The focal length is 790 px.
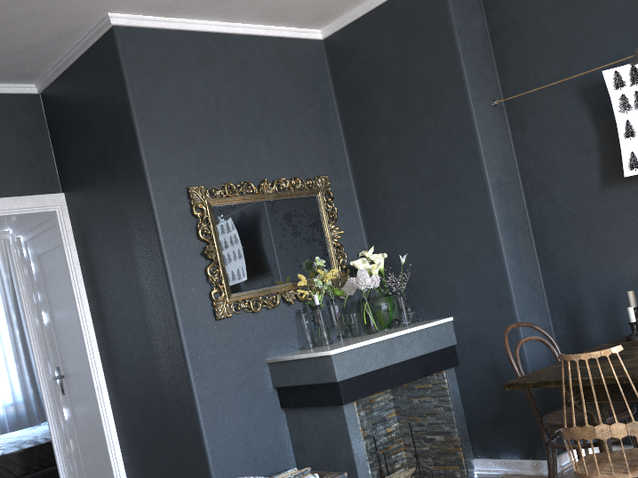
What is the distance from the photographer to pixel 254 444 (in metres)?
4.46

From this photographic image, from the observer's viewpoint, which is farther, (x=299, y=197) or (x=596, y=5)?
(x=299, y=197)

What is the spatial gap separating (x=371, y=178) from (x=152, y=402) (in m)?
1.98

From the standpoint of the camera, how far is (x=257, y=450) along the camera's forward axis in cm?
447

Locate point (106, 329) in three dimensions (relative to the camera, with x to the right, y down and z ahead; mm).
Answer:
(-1342, 572, 5031)

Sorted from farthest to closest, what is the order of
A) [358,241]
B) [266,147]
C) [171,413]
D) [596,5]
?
[358,241] → [266,147] → [171,413] → [596,5]

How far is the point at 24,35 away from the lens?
4.48 meters

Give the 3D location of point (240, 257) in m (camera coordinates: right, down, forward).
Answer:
(-0.46, 0.11, 4.63)

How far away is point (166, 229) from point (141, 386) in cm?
103

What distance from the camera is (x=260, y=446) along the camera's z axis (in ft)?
14.7

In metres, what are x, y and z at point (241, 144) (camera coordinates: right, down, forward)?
(-0.46, -0.57, 4.82)

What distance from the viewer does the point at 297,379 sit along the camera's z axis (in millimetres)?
4423

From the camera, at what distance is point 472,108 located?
450cm

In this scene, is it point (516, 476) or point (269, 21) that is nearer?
point (516, 476)

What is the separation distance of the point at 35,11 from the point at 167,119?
840 millimetres

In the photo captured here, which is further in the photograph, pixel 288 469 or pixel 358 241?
pixel 358 241

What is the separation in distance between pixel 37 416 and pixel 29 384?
0.39m

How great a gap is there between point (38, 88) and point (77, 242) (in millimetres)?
1026

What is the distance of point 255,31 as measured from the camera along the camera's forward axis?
16.5 feet

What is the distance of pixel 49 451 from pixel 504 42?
193 inches

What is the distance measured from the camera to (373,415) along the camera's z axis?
16.4 feet

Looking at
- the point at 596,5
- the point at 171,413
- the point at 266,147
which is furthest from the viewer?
the point at 266,147

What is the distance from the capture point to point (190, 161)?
4.58m
